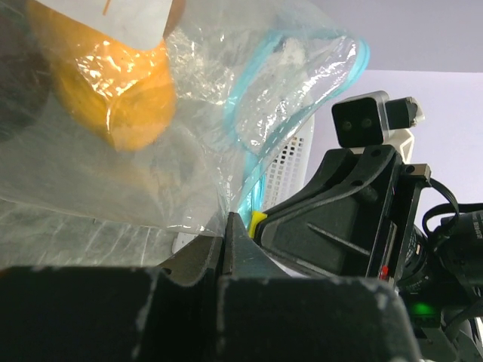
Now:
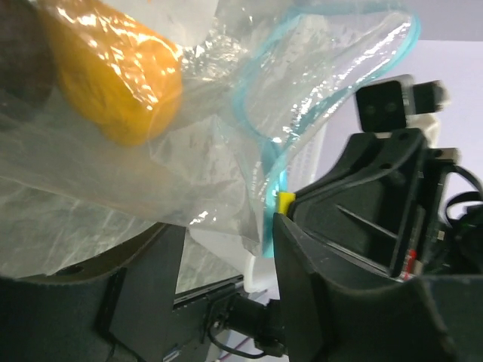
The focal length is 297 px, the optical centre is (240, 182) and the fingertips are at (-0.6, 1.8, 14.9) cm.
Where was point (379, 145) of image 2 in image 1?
[354, 162]
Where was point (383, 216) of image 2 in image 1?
[356, 233]
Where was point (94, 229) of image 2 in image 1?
[77, 252]
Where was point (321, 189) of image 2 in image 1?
[291, 208]
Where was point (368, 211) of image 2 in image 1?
[341, 228]
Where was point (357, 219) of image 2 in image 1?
[328, 236]
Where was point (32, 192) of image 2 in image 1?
[16, 217]
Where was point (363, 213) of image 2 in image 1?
[335, 231]
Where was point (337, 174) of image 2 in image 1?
[310, 192]
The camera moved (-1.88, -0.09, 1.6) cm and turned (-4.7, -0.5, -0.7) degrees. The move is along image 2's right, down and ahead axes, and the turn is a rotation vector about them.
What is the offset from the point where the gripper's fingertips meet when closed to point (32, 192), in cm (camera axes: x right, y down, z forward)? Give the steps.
Same point in image 1: (16, 217)
Lens distortion: small, but the shift is too small to rely on once the turn is undone
Depth ≈ 18.9 cm
Right of the camera ≈ -13.4 cm
Down from the camera ≈ 0.6 cm
Offset = (right, down, depth) - fingertips = (-13.4, 0.6, 18.9) - (-0.6, 1.8, 14.9) = (-12.8, -1.2, 4.0) cm
Between the fingers? no
